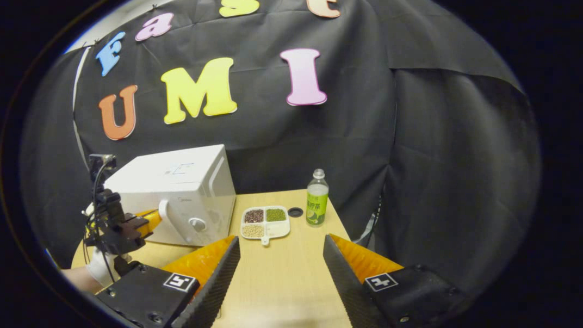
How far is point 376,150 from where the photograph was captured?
2.752 ft

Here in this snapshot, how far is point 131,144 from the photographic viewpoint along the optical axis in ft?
2.012

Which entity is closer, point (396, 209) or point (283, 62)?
point (283, 62)

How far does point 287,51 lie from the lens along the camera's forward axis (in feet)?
2.016

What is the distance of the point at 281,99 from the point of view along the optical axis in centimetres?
70.5

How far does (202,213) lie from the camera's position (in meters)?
0.348

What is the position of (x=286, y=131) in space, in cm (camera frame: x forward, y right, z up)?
(75.8, -1.9, 16.3)

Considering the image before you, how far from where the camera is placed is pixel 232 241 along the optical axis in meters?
0.126

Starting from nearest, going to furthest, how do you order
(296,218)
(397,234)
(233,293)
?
(233,293) < (296,218) < (397,234)

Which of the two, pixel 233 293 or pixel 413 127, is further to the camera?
pixel 413 127

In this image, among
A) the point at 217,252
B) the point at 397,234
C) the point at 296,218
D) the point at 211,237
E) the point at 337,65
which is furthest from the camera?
the point at 397,234

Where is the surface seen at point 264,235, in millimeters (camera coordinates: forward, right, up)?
(475, -77, -241)

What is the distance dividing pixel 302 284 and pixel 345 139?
70.0cm

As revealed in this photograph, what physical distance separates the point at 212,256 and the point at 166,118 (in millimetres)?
816

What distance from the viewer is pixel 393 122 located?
2.569ft

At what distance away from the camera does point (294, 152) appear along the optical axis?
31.48 inches

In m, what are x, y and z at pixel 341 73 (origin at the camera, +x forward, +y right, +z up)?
(0.677, 0.237, 0.473)

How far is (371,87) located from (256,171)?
2.397 feet

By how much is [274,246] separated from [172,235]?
303mm

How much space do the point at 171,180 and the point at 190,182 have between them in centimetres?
6.5

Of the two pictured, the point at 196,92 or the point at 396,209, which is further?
the point at 396,209

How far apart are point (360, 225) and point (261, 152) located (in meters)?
0.856

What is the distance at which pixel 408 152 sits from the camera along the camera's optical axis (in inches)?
28.54
